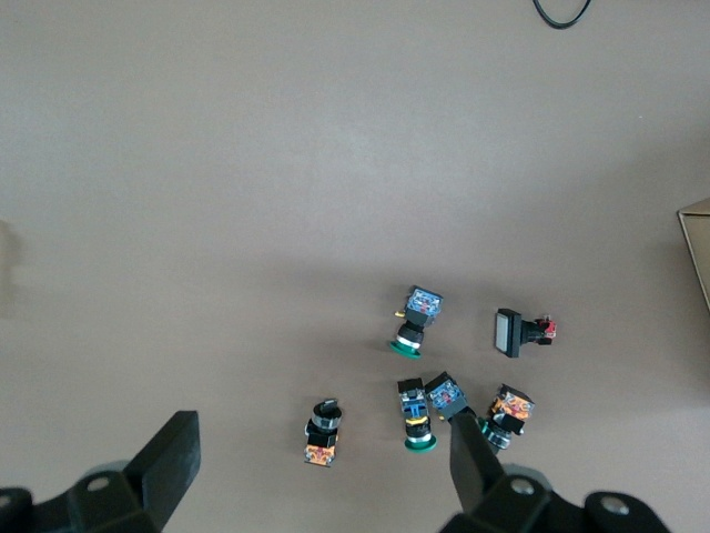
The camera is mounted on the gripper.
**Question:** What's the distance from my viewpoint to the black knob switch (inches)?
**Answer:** 20.0 inches

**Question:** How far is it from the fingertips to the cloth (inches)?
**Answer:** No cloth in view

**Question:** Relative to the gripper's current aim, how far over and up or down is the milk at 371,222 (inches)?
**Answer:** Not in the image

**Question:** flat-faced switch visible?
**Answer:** Yep

